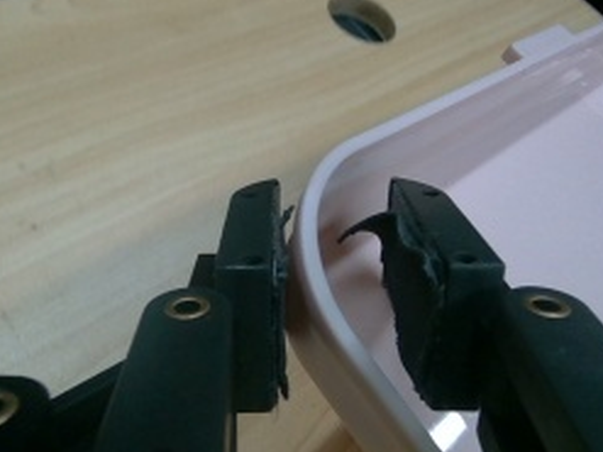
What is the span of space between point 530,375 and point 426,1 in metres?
0.383

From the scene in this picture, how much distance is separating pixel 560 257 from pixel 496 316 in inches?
5.85

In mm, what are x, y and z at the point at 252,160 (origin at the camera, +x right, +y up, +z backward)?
(-24, 32, -263)

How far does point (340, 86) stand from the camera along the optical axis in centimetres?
31.5

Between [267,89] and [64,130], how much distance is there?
10.9 cm

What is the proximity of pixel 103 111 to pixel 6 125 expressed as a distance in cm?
4.2

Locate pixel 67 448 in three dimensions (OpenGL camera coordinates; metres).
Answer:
(-0.029, -0.027, -0.064)

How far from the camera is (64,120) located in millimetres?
240

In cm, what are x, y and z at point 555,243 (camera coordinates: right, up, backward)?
(10.1, -0.7, -21.3)

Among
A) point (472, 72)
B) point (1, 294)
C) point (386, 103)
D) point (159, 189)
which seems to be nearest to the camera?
point (1, 294)

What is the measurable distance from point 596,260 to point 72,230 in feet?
0.698

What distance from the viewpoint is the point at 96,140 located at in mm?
240

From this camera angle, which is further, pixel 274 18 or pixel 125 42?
pixel 274 18

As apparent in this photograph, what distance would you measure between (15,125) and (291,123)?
0.132 metres

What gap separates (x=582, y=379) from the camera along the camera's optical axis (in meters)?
0.062

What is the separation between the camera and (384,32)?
1.182 ft

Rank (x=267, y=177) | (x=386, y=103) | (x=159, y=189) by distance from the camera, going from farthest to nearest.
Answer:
1. (x=386, y=103)
2. (x=267, y=177)
3. (x=159, y=189)

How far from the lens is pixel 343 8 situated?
360 mm

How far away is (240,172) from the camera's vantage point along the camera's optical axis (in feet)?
0.845

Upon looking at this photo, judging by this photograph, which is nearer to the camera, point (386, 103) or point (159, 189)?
point (159, 189)

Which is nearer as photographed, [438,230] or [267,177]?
[438,230]

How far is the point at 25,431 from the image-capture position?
0.190 ft

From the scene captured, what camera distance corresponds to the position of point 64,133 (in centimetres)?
23.7
